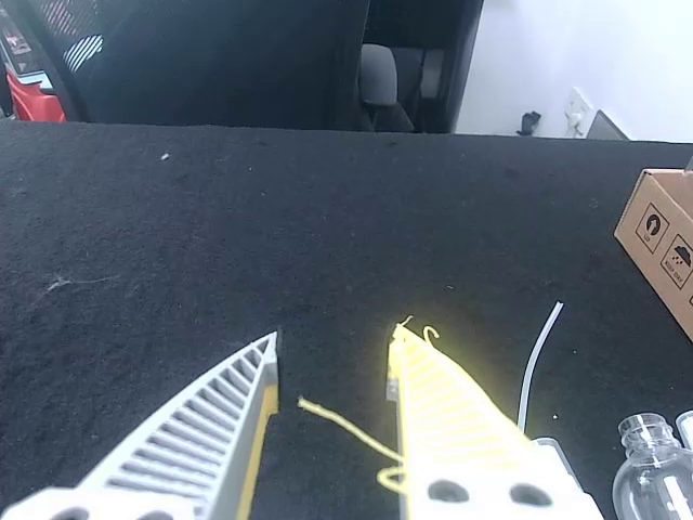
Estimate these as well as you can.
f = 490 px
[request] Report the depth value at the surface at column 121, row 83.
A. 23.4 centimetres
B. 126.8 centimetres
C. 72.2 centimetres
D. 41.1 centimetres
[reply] C
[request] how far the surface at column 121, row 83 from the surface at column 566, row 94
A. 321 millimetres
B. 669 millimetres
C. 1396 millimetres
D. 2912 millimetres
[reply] C
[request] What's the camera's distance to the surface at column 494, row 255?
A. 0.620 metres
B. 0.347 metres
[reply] B
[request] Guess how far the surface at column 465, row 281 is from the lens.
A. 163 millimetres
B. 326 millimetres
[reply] B
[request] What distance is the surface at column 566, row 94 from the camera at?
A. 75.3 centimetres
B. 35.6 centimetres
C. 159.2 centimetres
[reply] C
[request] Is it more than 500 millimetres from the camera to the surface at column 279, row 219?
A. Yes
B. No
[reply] B
